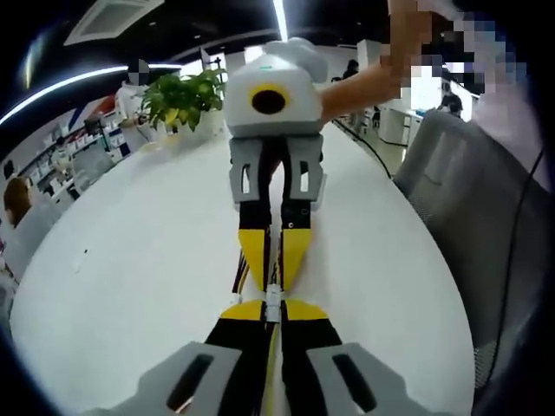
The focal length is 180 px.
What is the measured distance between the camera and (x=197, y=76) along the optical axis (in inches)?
18.41

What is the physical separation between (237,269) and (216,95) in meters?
0.624

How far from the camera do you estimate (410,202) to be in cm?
27.2

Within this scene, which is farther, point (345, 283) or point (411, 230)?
point (411, 230)

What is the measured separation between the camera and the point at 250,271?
0.580 feet

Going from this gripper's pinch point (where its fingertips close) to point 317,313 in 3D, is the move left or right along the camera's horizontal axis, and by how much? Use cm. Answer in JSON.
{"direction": "right", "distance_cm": 2.6}

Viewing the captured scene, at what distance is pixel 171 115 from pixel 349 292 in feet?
2.144

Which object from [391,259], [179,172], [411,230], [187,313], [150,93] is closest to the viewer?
[187,313]

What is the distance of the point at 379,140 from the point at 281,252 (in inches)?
154.42

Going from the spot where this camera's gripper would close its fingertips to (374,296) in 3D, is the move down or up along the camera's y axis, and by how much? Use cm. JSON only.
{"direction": "down", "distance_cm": 2.6}

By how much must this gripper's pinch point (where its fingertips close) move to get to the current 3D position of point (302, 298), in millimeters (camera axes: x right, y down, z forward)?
(25, 25, 25)

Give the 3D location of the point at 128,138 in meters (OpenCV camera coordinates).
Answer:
(-1.022, -0.520, 0.875)

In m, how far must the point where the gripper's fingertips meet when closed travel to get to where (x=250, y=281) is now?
0.051

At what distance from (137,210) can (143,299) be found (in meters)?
0.227

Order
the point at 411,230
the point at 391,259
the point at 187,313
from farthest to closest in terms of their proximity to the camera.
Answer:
the point at 411,230, the point at 391,259, the point at 187,313

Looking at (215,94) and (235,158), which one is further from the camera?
(215,94)

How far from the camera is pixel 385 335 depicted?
0.106 metres

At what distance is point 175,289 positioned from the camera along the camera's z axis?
0.524 ft

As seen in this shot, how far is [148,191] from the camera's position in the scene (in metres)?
0.356

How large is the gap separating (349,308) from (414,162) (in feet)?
0.924

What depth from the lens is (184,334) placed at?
0.121 m

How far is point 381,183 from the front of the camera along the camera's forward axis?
0.295 meters

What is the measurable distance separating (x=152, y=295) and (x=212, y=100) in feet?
2.089

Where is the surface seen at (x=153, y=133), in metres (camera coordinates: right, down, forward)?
(-0.528, -0.346, 0.603)

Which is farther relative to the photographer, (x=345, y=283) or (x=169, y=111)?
(x=169, y=111)

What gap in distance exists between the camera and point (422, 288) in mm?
130

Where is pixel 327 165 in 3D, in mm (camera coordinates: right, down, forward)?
(105, -98, 358)
